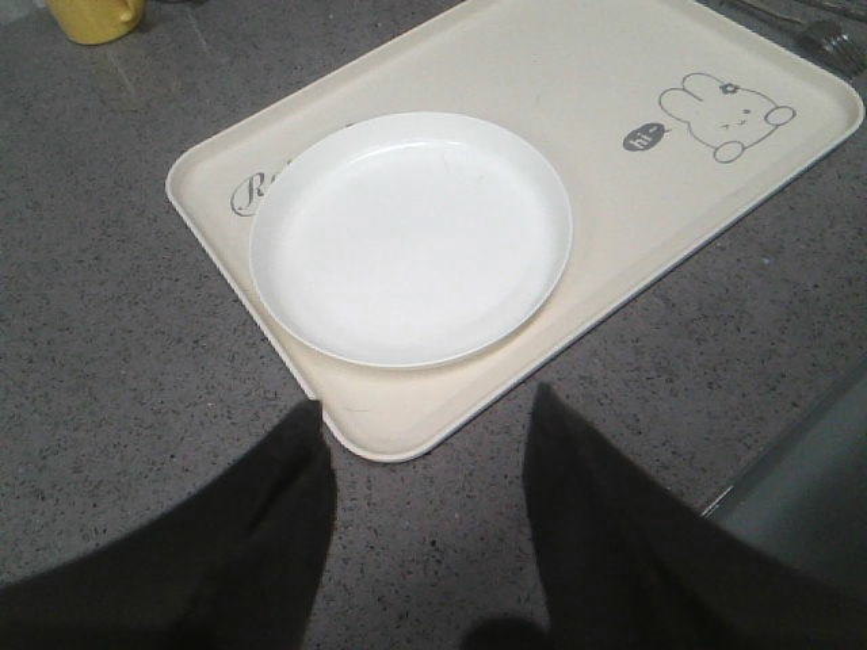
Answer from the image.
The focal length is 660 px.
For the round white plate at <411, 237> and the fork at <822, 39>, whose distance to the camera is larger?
The fork lies farther out.

